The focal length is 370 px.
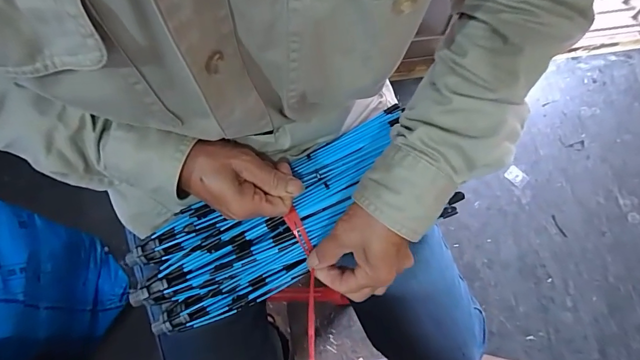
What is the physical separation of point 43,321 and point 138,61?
0.789m

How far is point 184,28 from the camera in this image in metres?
0.172

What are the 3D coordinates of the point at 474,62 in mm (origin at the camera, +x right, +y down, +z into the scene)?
(111, -85, 268)

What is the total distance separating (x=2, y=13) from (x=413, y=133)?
24.0 centimetres

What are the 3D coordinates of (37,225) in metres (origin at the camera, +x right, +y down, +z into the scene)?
(-0.605, 0.097, 0.793)

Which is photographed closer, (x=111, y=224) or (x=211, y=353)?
(x=211, y=353)

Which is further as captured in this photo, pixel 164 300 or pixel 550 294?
pixel 550 294

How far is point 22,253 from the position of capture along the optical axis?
0.711 metres

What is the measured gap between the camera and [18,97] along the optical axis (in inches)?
10.24

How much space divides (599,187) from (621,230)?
0.124m

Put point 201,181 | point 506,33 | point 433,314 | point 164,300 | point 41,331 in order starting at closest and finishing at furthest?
1. point 506,33
2. point 201,181
3. point 164,300
4. point 433,314
5. point 41,331

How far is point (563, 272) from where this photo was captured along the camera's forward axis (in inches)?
37.79

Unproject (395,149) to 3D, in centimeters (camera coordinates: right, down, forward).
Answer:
(6.0, -2.4, 29.5)

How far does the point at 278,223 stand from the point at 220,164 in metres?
0.085

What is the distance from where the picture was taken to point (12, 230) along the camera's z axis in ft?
2.346

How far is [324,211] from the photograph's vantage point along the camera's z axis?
34.8 centimetres

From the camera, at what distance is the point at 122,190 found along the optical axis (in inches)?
15.94

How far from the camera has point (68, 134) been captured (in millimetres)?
271

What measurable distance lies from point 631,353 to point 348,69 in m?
1.089

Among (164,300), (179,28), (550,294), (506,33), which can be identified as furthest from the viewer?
(550,294)

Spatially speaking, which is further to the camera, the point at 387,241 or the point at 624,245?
the point at 624,245

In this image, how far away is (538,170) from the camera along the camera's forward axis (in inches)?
42.01

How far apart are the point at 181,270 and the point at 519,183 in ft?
3.270
